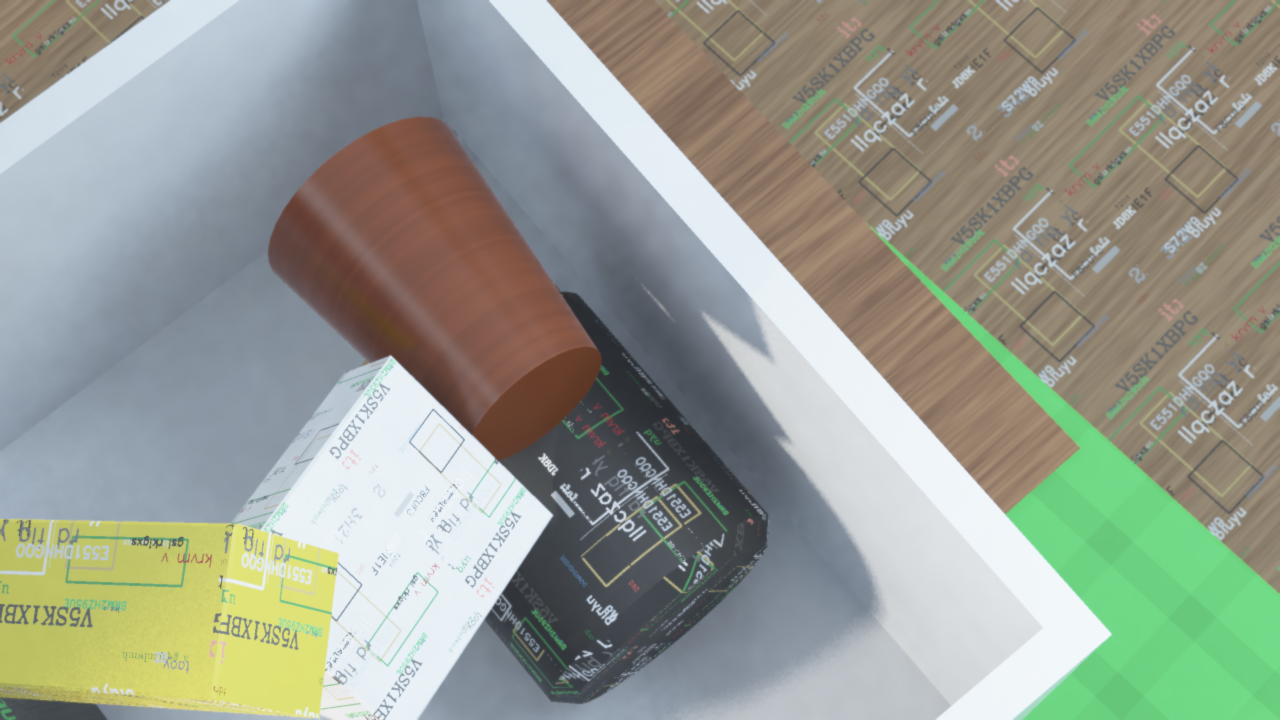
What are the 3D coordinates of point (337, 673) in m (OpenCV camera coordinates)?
(-0.079, 0.082, 0.608)

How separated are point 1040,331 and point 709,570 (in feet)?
3.422

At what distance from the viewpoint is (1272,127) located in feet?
5.710

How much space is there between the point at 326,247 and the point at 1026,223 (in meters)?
1.126

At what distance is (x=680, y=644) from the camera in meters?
0.767

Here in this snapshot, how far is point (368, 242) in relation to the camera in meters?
0.655

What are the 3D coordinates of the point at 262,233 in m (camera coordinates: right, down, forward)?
(-0.129, -0.043, 0.794)

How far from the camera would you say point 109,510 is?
0.782 m

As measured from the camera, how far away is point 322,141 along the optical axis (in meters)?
0.768

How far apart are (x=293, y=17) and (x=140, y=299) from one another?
133 millimetres

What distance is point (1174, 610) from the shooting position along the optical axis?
774 millimetres

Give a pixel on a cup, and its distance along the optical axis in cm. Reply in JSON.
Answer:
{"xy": [436, 282], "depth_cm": 65.0}

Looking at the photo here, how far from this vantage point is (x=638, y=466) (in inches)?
27.43

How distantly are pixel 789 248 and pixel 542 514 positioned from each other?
7.58 inches

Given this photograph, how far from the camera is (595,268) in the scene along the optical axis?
775 millimetres

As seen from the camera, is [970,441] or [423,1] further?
[970,441]

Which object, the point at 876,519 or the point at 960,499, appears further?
the point at 876,519
